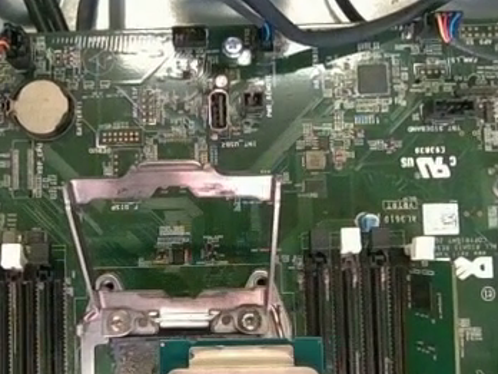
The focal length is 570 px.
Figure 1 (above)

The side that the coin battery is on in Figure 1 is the left.
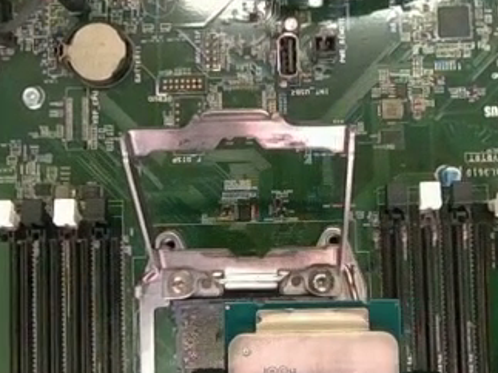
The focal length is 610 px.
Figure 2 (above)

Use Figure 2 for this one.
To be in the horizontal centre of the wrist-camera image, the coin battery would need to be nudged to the right.
